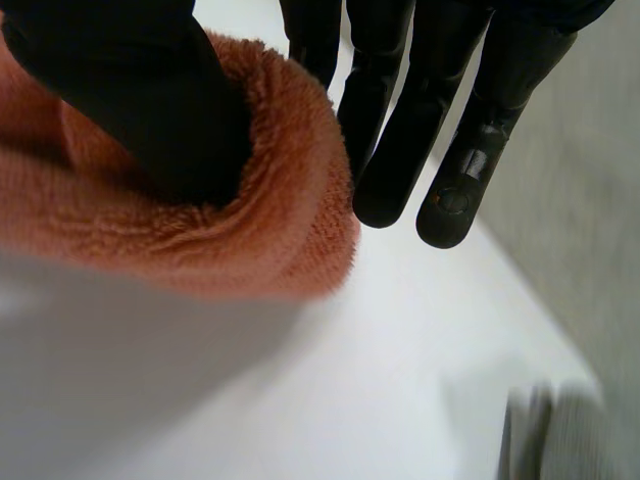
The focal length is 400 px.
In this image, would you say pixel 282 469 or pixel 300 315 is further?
pixel 300 315

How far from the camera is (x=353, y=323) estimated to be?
27.6cm

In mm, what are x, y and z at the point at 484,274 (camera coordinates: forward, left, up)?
(518, -212, -44)

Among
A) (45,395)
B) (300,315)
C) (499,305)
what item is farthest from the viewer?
(499,305)

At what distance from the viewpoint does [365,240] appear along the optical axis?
1.146 feet

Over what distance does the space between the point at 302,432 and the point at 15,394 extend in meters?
0.124

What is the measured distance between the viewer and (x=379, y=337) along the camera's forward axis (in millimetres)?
286

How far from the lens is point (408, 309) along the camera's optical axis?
1.096 ft

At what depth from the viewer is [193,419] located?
170 mm

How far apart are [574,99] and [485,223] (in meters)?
0.206

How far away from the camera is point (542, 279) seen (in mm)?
606

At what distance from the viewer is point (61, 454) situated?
0.134 m

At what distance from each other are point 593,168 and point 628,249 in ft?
0.396

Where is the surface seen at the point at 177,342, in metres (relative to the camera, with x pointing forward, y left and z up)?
(0.183, 0.065, -0.047)

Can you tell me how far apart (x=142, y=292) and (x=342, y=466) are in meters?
0.133

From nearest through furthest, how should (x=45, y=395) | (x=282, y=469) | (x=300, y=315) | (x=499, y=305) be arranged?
(x=45, y=395), (x=282, y=469), (x=300, y=315), (x=499, y=305)

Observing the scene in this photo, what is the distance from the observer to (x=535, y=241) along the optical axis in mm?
600

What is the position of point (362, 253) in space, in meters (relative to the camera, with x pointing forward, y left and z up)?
(0.332, -0.035, -0.011)

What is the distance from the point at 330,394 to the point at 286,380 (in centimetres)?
3.1

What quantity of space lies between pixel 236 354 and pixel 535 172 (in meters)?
0.541

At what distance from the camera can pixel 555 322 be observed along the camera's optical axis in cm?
61.1

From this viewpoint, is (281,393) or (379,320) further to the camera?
(379,320)

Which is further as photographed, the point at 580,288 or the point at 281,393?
the point at 580,288
